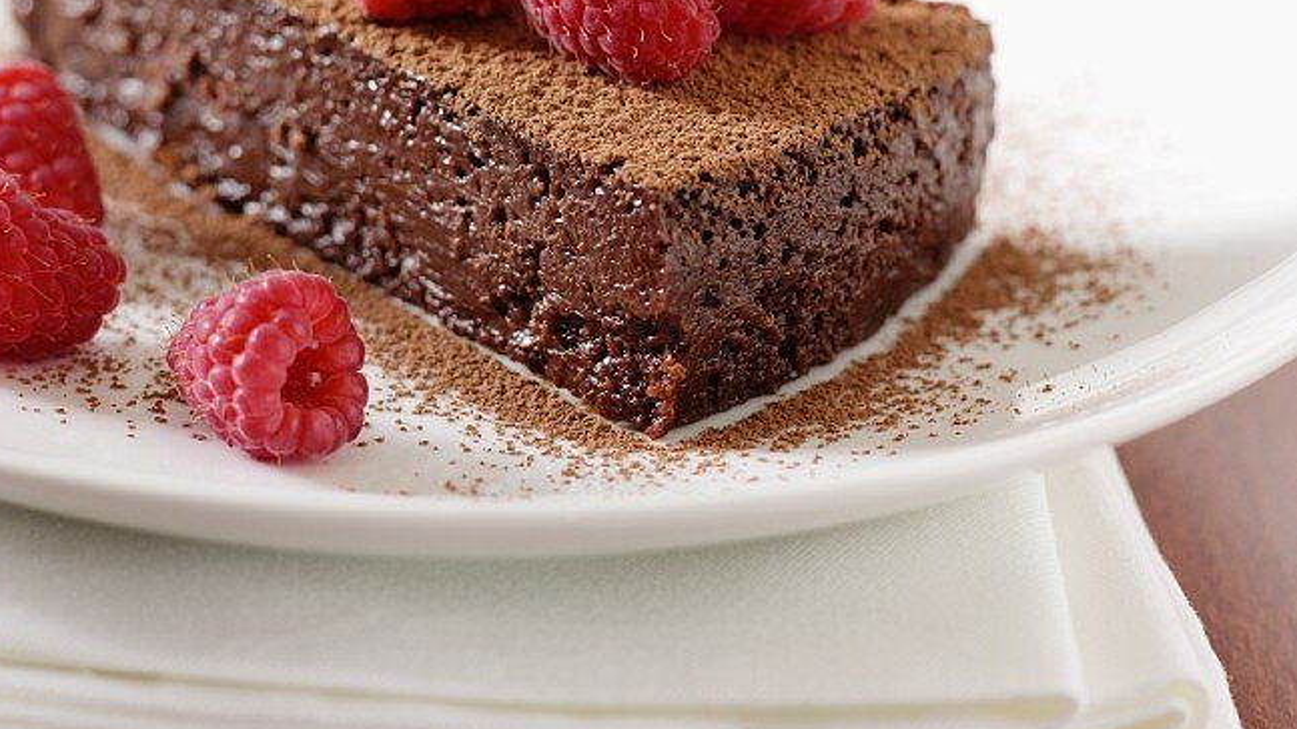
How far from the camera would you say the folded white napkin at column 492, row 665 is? roughly 41.5 centimeters
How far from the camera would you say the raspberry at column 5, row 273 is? roughly 46.5 centimeters
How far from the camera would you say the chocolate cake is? roughly 49.6 centimeters
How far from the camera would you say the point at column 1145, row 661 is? roughly 42.0 centimeters
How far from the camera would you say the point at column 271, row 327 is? roughly 44.9 centimeters
